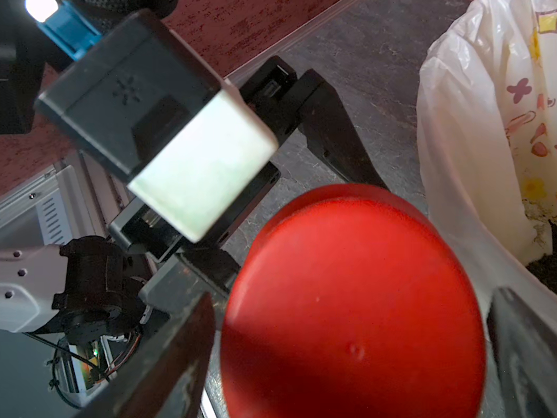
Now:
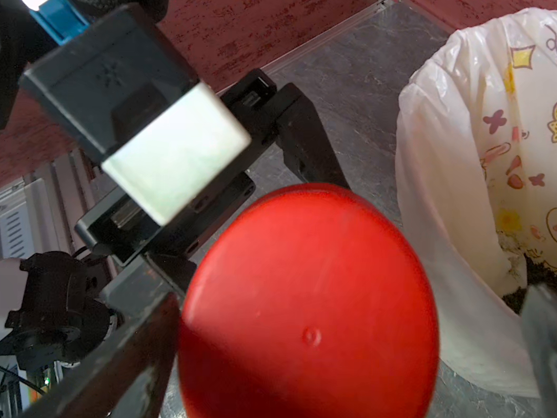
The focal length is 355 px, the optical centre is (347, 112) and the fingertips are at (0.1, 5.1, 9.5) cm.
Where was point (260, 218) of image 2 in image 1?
[292, 229]
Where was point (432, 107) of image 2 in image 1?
[455, 80]
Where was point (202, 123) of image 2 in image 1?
[226, 132]
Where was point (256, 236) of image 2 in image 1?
[290, 248]
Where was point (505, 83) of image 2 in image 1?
[530, 50]
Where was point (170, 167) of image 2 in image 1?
[198, 182]
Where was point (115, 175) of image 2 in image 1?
[143, 195]
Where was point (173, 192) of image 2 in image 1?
[203, 209]
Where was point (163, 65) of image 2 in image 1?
[181, 74]
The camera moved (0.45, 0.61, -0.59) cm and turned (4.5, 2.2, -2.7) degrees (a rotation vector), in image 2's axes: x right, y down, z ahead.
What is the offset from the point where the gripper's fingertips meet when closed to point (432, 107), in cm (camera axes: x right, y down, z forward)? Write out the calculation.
Match in image 1: (455, 80)
Lens distortion: small
With the camera's turn undone = (455, 80) rotated by (-4.5, -2.2, 2.7) degrees = (441, 113)
Parallax in x = 441 - 432 = 9 px, too small to triangulate
Estimated depth: about 26.6 cm
Right of the camera = (x - centre x) * depth / focal length = (432 - 347) * 26.6 / 355 = 6.4 cm
Down from the camera = (y - centre y) * depth / focal length = (107 - 112) * 26.6 / 355 = -0.4 cm
From the fingertips = (right, down, depth) - fingertips = (6.4, -0.4, 26.6) - (0.1, 5.1, 9.5) = (6.3, -5.5, 17.1) cm
If I closed now, would that point be between the fingertips? no
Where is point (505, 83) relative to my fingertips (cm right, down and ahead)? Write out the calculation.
Match in image 1: (530, 50)
Lens distortion: small
With the camera's turn undone = (530, 50) rotated by (-4.5, -2.2, 2.7) degrees = (513, 87)
Parallax in x = 513 - 505 = 8 px, too small to triangulate
Estimated depth: about 31.4 cm
Right of the camera: about 14.0 cm
Down from the camera: about -2.3 cm
From the fingertips = (right, down, depth) - fingertips = (14.0, -2.3, 31.4) - (0.1, 5.1, 9.5) = (13.9, -7.4, 21.9) cm
If I closed now, would that point be between the fingertips? no
